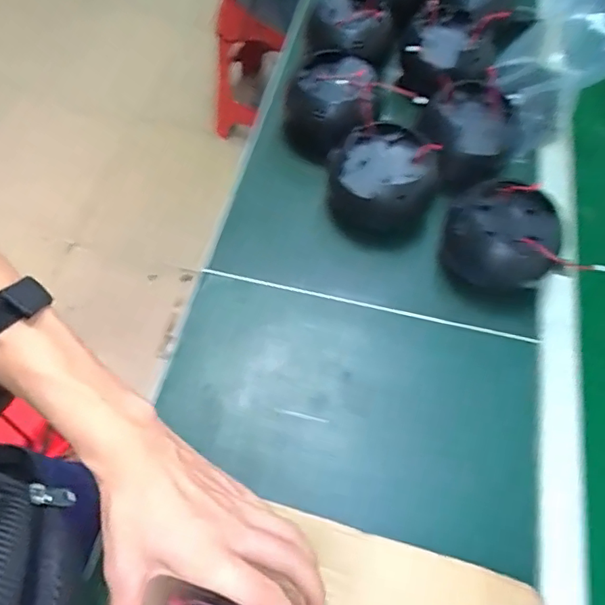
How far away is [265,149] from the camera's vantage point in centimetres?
72.3

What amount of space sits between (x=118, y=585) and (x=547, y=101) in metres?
0.71

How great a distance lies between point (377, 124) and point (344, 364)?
0.936ft

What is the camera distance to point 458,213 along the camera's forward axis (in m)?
0.56

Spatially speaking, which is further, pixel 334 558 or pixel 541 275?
pixel 541 275

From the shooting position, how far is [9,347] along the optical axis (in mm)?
312

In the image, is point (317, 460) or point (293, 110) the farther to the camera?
point (293, 110)

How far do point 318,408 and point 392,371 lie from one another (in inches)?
3.55

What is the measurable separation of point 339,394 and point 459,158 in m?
0.32

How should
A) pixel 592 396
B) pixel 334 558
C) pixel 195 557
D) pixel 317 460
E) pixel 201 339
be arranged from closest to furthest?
1. pixel 195 557
2. pixel 334 558
3. pixel 317 460
4. pixel 201 339
5. pixel 592 396

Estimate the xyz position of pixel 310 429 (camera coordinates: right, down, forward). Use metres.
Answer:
(0.009, 0.129, 0.528)

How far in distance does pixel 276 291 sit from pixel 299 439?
0.565ft

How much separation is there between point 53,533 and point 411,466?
0.32 m

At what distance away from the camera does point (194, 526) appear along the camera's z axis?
0.32 m

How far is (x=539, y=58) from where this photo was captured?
0.69 m

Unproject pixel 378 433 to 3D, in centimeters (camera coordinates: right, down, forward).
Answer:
(7.8, 13.3, 52.5)

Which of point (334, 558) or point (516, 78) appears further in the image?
point (516, 78)

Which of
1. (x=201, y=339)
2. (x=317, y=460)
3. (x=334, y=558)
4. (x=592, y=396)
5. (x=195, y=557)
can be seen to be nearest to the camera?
(x=195, y=557)

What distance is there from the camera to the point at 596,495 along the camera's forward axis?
706 mm

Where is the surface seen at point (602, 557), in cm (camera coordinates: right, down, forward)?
(41.6, 35.3, 71.1)

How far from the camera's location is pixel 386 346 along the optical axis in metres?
0.57

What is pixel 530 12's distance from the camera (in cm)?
68.9

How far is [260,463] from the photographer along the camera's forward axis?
511mm
